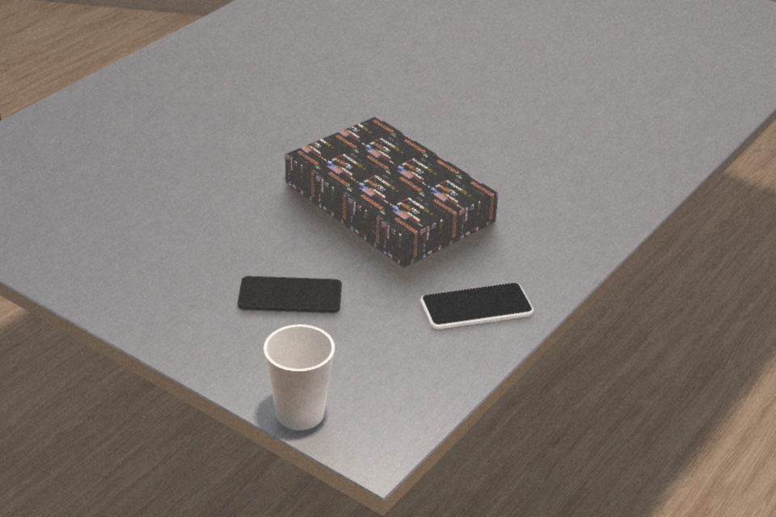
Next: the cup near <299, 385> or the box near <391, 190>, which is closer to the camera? the cup
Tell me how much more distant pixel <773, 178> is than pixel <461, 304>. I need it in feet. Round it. roughly 6 feet
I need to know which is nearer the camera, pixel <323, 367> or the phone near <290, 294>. pixel <323, 367>
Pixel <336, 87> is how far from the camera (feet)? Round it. roughly 8 feet
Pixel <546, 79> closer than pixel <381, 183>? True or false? false
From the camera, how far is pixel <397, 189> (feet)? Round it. roughly 7 feet
